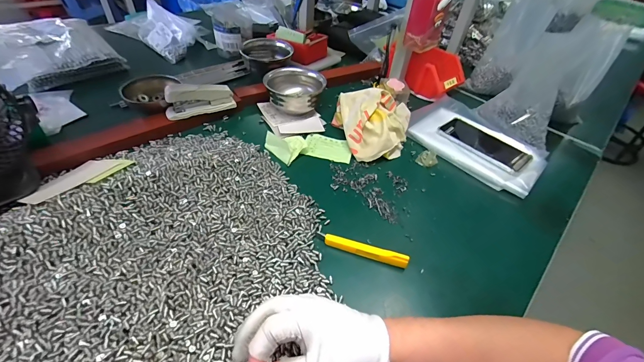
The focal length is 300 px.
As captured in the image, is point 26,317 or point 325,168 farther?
point 325,168

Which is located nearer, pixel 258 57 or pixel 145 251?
pixel 145 251

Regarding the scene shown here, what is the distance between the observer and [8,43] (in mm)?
665

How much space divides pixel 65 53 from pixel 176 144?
399 mm

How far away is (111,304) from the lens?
1.062ft

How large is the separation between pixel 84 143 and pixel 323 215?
0.442 meters

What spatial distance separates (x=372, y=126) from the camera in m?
0.553

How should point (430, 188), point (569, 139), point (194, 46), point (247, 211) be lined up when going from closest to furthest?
1. point (247, 211)
2. point (430, 188)
3. point (569, 139)
4. point (194, 46)

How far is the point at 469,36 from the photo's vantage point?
84.6cm

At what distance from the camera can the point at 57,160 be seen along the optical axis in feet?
1.615

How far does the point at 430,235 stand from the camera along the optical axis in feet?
1.421

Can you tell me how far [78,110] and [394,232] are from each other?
63.0cm

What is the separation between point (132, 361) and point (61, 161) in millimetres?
377

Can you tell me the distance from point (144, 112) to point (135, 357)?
0.452m

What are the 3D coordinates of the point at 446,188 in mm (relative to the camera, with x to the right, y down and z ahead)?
(216, 13, 509)

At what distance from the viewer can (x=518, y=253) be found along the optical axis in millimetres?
441

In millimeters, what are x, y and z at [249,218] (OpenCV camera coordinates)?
(-104, 54, 429)

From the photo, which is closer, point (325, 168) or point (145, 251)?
point (145, 251)

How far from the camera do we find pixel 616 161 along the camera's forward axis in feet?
6.813

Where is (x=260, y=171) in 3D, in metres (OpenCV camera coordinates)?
(-0.101, -0.016, 0.492)

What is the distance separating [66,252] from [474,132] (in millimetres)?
699

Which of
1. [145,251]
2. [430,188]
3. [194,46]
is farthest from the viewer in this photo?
[194,46]

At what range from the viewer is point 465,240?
439mm
